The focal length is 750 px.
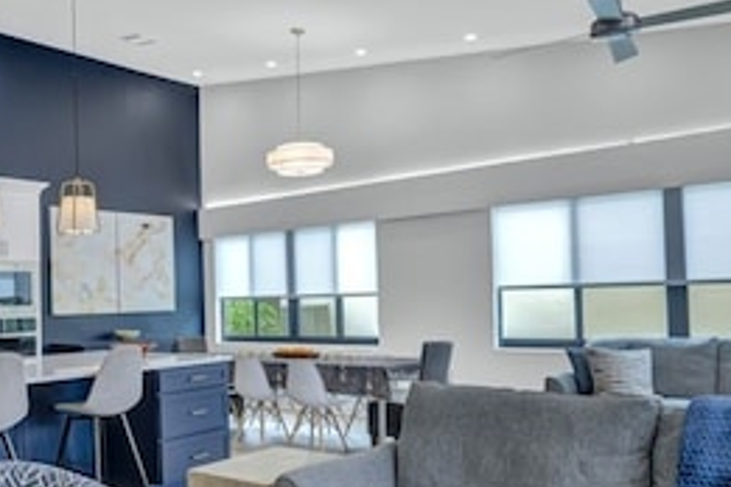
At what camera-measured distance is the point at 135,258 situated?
7808mm

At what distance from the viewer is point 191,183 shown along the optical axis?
8706mm

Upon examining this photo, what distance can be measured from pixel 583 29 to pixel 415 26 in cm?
134

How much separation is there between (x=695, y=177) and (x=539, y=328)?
1.75 m

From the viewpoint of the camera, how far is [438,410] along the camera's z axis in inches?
117

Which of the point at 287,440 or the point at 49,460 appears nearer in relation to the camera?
the point at 49,460

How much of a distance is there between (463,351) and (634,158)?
2.21 meters

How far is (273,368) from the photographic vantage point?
268 inches

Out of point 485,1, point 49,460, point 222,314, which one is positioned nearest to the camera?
point 49,460

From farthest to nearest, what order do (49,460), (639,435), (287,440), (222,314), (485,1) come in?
(222,314) → (287,440) → (485,1) → (49,460) → (639,435)

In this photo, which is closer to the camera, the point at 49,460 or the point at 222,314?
the point at 49,460

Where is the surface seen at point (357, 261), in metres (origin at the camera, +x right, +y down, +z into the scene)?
(-0.16, 0.22, 8.39)

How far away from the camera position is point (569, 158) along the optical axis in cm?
727

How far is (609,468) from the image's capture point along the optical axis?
103 inches

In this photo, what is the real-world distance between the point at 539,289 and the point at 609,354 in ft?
6.74

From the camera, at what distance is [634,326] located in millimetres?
7132

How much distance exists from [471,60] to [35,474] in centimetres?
629

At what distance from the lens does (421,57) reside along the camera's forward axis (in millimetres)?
7726

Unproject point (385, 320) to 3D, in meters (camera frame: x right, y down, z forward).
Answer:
(0.14, 0.83, 8.06)

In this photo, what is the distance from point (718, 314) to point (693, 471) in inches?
186

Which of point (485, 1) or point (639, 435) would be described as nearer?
point (639, 435)

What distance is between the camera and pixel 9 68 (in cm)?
665

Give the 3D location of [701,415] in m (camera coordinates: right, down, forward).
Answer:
(0.99, 0.54, 2.56)
